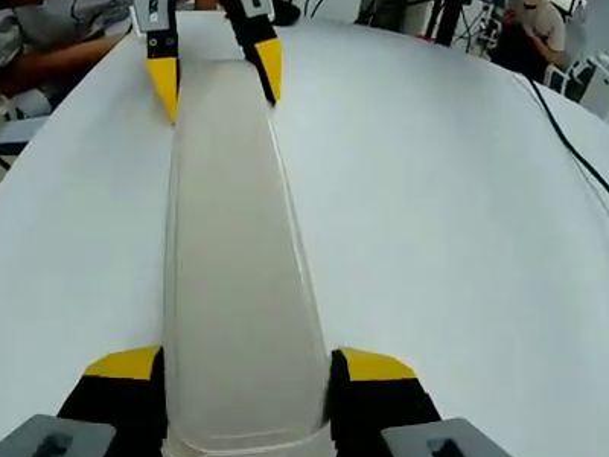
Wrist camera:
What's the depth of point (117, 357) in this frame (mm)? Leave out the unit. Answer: 85
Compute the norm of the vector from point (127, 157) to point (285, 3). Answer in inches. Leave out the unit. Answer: 12.4
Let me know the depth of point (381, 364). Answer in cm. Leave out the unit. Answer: 9.7
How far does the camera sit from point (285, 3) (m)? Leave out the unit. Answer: 0.346
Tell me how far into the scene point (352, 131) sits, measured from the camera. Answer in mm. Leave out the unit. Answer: 225
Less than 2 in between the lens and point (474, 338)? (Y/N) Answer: N.
